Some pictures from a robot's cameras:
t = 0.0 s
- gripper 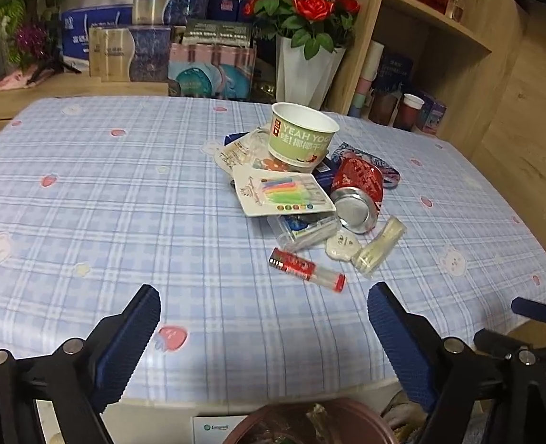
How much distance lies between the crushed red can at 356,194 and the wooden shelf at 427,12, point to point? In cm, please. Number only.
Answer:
56.9
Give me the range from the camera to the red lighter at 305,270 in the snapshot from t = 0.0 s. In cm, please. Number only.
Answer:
30.5
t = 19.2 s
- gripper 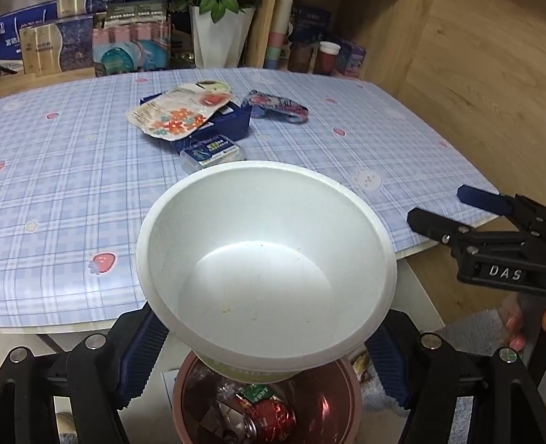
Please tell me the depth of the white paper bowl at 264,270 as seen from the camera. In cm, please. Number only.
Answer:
13.3
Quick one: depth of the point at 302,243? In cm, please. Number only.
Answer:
13.8
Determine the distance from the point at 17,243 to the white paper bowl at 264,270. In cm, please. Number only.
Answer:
30.8
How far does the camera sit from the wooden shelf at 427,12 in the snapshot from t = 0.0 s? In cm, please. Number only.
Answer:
50.2
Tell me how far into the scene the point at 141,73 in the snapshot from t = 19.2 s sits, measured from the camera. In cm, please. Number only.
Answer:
59.4
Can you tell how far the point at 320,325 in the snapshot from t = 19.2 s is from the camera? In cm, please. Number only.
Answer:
11.5
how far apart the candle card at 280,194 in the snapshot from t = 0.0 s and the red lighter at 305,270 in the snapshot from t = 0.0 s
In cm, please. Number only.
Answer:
8.4
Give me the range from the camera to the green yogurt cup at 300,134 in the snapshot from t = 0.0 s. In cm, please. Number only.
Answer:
31.8
